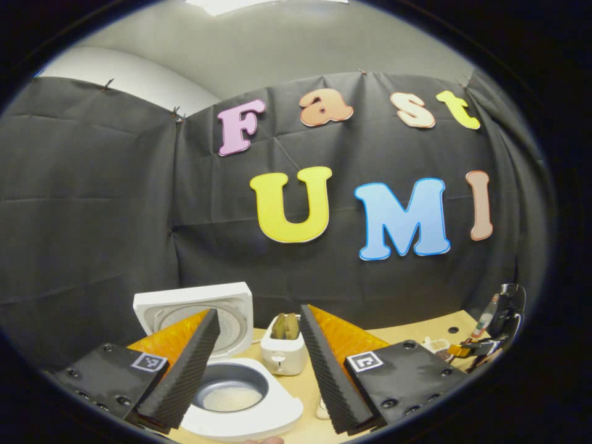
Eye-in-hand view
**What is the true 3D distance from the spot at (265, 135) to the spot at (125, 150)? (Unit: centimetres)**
74.2 centimetres.

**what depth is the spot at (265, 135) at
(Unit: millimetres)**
855 millimetres.

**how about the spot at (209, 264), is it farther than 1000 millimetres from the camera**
No.

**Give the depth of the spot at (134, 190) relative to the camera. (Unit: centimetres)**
72.6 centimetres.

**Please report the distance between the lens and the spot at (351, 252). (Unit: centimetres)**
71.5 centimetres.

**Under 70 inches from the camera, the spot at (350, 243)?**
Yes.

